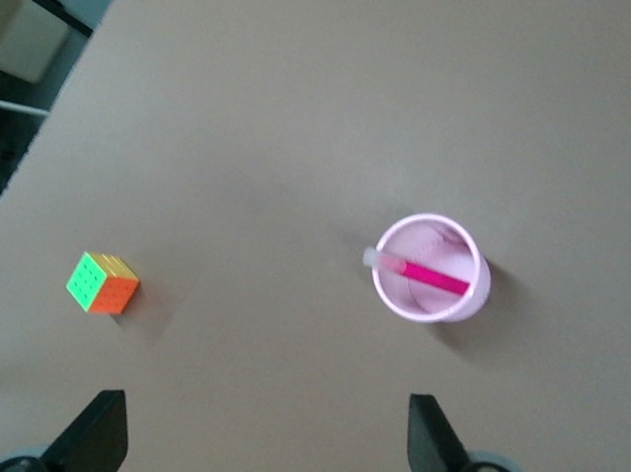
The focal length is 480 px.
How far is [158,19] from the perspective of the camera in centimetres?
75.5

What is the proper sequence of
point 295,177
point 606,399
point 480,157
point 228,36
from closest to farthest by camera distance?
point 606,399
point 480,157
point 295,177
point 228,36

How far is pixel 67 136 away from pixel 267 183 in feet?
1.416

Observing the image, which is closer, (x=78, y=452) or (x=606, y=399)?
(x=78, y=452)

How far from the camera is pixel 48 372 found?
72.7cm

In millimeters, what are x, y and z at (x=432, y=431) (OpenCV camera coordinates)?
(30, 51, 125)

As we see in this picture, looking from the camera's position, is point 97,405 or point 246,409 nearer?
point 97,405

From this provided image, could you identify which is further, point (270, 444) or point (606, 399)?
point (270, 444)

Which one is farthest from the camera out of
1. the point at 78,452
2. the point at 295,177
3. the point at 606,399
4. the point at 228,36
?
the point at 228,36

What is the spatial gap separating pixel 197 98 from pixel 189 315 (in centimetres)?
31.1

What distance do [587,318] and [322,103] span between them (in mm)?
370

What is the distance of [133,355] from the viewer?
2.156ft

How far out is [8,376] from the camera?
770mm

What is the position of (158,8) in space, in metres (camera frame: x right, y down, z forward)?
(-0.252, -0.367, 0.760)

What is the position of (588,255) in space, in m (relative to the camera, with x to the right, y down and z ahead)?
(0.246, 0.017, 0.439)

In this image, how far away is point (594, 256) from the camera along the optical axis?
1.433 ft

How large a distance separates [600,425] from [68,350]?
2.267ft

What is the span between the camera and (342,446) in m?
0.506

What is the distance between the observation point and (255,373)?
1.859ft

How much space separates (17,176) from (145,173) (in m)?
0.326

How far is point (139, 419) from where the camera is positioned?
63.2 cm

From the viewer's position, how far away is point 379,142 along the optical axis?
0.550 metres

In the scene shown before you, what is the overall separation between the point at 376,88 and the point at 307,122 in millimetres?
94
